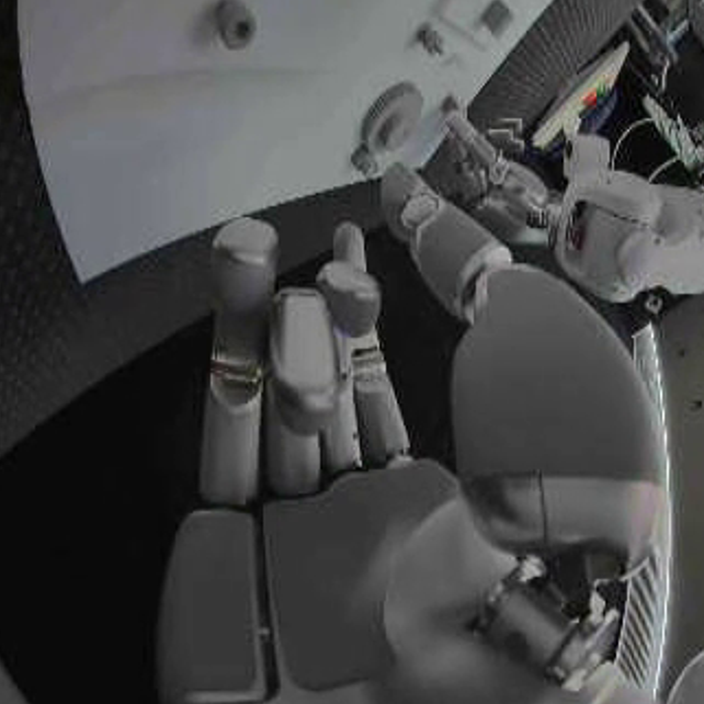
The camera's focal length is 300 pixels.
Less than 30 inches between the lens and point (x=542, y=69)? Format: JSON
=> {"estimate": true}
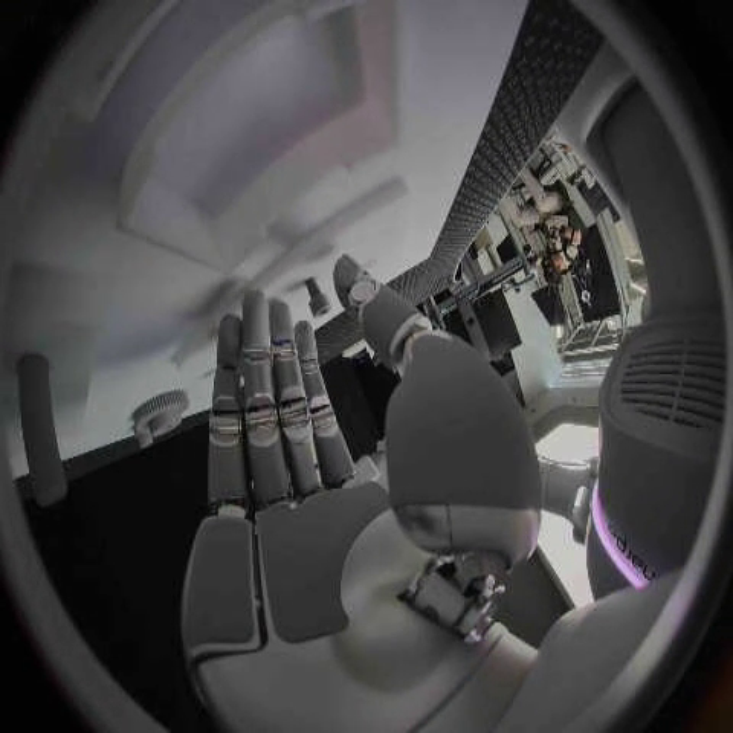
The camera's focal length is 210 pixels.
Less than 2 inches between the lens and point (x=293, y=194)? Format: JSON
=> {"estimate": false}
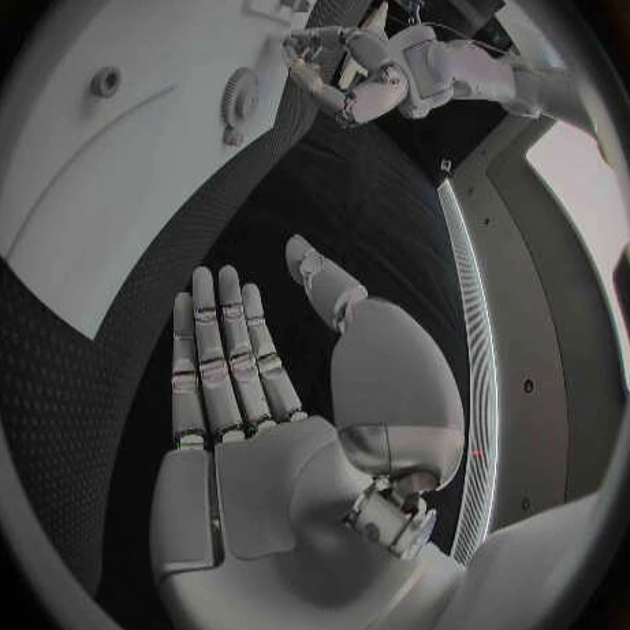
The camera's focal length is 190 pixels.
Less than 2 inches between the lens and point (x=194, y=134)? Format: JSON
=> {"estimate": false}
